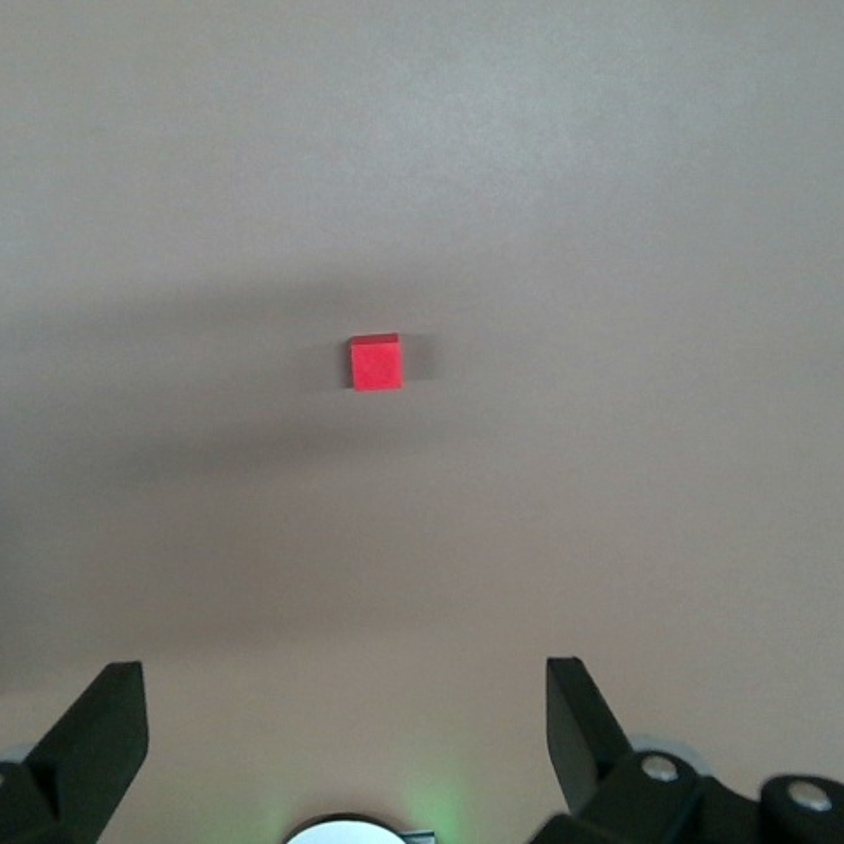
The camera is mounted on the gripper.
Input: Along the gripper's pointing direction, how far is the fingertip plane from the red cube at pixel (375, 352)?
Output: 0.340 m
